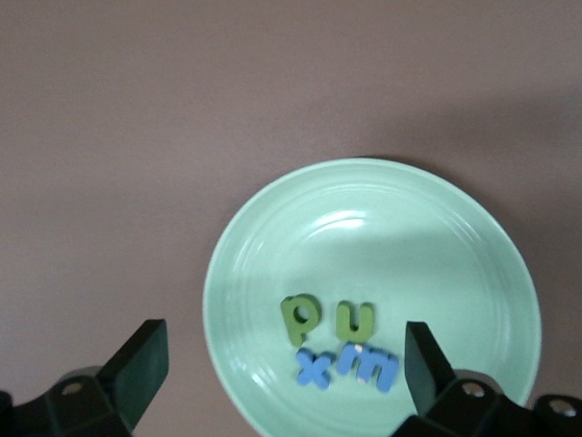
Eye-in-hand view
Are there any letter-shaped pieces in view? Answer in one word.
Yes
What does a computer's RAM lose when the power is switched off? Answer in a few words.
The data stored in it
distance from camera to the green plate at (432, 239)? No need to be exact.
244 mm.
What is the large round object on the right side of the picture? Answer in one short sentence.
It is a pale green plate.
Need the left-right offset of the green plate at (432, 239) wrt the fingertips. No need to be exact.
84 mm right.
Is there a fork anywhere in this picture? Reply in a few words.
No, there's no fork.
